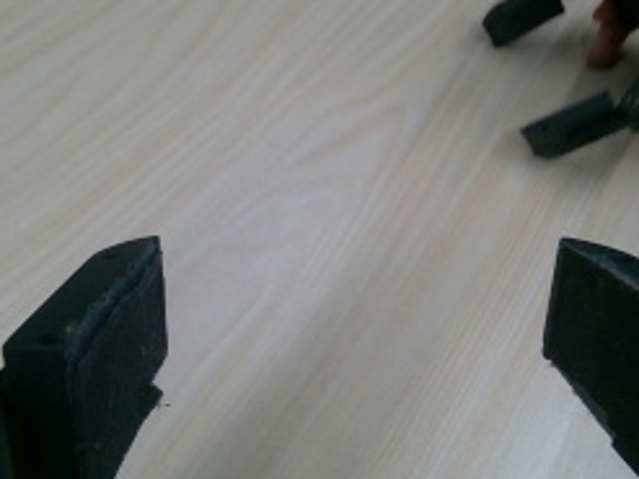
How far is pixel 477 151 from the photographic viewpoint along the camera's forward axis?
0.28 m

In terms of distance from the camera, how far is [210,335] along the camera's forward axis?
215mm

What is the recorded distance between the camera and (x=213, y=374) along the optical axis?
20.7 cm

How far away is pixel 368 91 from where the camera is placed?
0.30 meters

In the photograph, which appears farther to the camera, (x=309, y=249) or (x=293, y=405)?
(x=309, y=249)

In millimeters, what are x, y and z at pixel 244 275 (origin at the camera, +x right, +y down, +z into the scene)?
(-31, 15, 230)

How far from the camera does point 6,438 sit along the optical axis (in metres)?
0.06

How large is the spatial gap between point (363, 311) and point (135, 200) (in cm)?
10.9

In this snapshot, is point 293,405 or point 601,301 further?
point 293,405

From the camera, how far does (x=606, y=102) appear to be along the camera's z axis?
0.25 metres

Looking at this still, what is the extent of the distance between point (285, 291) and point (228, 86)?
11.8 centimetres

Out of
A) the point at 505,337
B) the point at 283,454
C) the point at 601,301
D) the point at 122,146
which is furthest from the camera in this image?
the point at 122,146

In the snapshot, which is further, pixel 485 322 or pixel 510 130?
pixel 510 130

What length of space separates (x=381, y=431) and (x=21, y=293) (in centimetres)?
14.6

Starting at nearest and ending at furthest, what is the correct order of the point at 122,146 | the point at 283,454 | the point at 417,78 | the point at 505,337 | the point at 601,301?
the point at 601,301
the point at 283,454
the point at 505,337
the point at 122,146
the point at 417,78

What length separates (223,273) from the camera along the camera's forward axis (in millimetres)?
229

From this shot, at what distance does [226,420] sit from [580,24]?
31.3 centimetres

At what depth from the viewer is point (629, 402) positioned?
80mm

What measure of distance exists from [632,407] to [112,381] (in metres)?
0.07

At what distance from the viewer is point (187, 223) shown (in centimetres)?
23.9

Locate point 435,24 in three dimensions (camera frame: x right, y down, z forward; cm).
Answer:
(6.9, -12.7, 33.3)

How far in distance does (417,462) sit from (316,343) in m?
0.06

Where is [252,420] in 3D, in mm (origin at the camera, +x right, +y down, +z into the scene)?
(-24, 65, 200)
